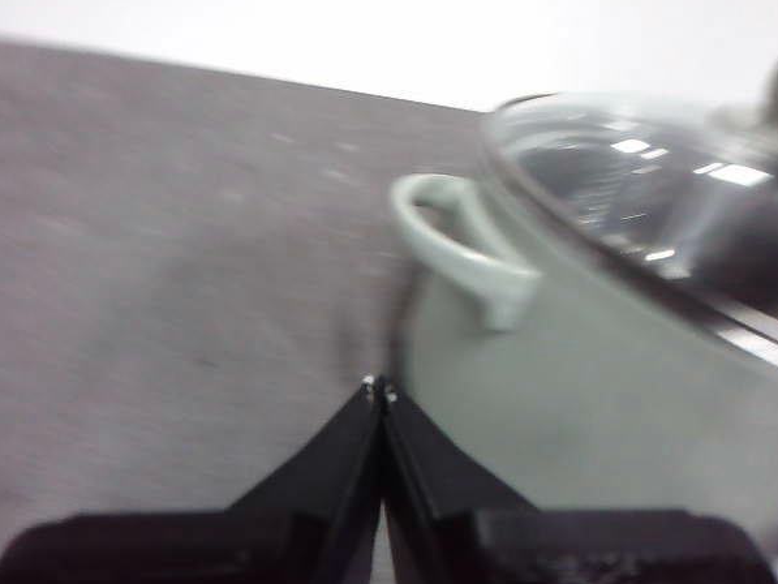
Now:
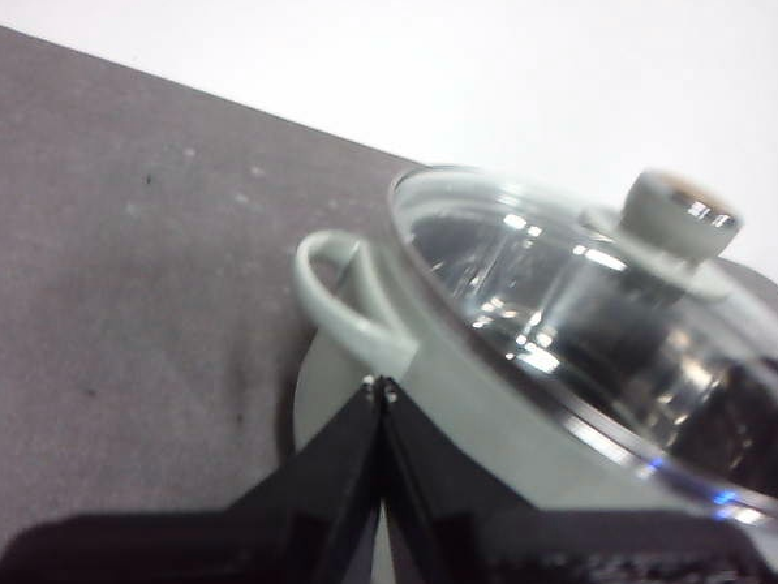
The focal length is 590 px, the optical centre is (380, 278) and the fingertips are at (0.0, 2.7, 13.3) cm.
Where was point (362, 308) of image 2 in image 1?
[470, 245]
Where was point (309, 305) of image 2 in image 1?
[413, 243]
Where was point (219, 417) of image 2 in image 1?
[331, 378]
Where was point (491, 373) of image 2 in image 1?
[627, 289]
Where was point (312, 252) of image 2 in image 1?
[410, 194]
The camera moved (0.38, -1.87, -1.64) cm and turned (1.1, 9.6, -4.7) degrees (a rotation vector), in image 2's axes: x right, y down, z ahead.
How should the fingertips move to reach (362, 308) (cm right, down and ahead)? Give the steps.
Match in image 1: (470, 245)
Lens distortion: small
Corrected for the turn = (470, 245) rotated by (-1.1, -9.6, 4.7) degrees = (372, 260)
Parallax in y = 260 − 308 = -48 px
Pixels from centre = 260 − 278 = -18 px
Depth = (focal length × move down − pixels from centre × move ahead) ÷ parallax = (590 × (-1.87) − (-18) × (-1.64)) ÷ (-48) = (-1103.3 − 29.52) ÷ (-48) = -1132.82 ÷ (-48) = 23.6 cm
Right of the camera = (x − centre x) × depth ÷ focal length = (362 − 380) × 23.6 ÷ 590 = -0.7 cm
Down from the camera = (y − centre y) × depth ÷ focal length = (308 − 278) × 23.6 ÷ 590 = 1.2 cm
From the fingertips = (right, down, depth) − fingertips = (-0.7, 1.2, 23.6) − (0.0, 2.7, 13.3) = (-0.7, -1.5, 10.3) cm
If I closed now, would that point be between the fingertips? no
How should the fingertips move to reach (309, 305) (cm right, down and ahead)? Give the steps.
Match in image 1: (413, 243)
Lens distortion: small
Corrected for the turn = (413, 243) rotated by (-1.1, -9.6, 4.7) degrees = (316, 253)
Parallax in y = 253 − 305 = -52 px
Pixels from centre = 253 − 278 = -25 px
Depth = (focal length × move down − pixels from centre × move ahead) ÷ parallax = (590 × (-1.87) − (-25) × (-1.64)) ÷ (-52) = (-1103.3 − 41) ÷ (-52) = -1144.3 ÷ (-52) = 22.0 cm
Right of the camera = (x − centre x) × depth ÷ focal length = (309 − 380) × 22.0 ÷ 590 = -2.6 cm
Down from the camera = (y − centre y) × depth ÷ focal length = (305 − 278) × 22.0 ÷ 590 = 1.0 cm
From the fingertips = (right, down, depth) − fingertips = (-2.6, 1.0, 22.0) − (0.0, 2.7, 13.3) = (-2.6, -1.7, 8.7) cm
If I closed now, would that point be between the fingertips? no
